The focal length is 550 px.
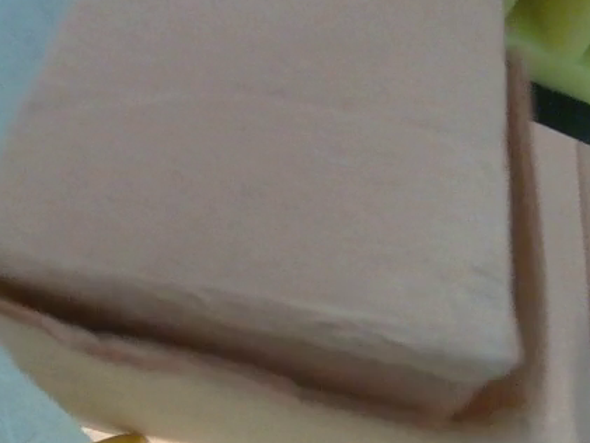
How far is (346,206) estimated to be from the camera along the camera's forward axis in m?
0.047

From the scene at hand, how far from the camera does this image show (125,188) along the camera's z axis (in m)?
0.046

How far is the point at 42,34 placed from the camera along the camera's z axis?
163mm

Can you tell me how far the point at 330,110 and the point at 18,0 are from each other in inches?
6.14

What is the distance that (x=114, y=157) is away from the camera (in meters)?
0.047

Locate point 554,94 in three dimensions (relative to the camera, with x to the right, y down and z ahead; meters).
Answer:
(0.035, -0.017, 0.080)

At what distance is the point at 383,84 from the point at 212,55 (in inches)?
0.62

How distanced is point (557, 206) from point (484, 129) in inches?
6.81

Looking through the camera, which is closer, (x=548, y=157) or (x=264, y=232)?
(x=264, y=232)

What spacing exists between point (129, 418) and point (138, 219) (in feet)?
0.147

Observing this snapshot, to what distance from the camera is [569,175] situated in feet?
0.701

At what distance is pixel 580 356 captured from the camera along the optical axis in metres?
0.179

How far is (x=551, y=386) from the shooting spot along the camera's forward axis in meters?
0.170

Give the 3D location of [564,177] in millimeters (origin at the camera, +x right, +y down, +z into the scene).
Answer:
(98, -16, 212)

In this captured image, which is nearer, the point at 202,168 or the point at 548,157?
the point at 202,168

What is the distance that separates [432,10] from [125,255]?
0.036 meters

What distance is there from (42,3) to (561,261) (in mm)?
188

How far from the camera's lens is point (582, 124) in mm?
82

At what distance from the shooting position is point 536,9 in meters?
0.075

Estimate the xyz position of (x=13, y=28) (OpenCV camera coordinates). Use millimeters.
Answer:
(-84, -58, 160)
